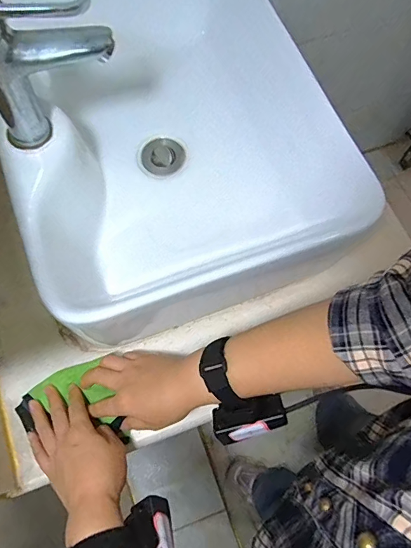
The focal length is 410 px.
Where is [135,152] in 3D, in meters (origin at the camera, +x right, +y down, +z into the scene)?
(-0.099, -0.170, 0.585)

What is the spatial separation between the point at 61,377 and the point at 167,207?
252 mm

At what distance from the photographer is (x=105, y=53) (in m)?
0.383

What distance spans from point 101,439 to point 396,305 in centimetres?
30.0

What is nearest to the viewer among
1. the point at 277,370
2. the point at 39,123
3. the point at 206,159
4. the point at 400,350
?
the point at 400,350

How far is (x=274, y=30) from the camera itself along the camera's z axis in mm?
530

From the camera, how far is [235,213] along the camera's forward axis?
21.07 inches

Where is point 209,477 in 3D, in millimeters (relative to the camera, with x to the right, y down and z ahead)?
(9, 547, 1094)

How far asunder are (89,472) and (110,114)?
475mm

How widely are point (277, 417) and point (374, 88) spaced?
1.320m

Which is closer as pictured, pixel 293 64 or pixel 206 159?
pixel 293 64

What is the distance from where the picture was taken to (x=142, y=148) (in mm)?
585

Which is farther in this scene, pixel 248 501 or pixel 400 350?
pixel 248 501

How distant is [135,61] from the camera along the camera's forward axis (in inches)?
24.16

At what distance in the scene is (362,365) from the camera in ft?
0.999

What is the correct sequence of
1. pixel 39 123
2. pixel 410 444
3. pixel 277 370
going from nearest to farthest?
pixel 410 444 → pixel 277 370 → pixel 39 123

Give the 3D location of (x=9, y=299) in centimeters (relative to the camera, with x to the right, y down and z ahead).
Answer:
(-26.1, 3.4, 54.2)

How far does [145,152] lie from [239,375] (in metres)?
0.360

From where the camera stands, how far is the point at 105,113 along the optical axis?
1.977 feet

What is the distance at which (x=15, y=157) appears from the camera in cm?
43.9

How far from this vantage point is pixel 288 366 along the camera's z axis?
0.344m

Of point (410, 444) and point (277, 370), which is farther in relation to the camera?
point (277, 370)

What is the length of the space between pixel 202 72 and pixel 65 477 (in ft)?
1.766
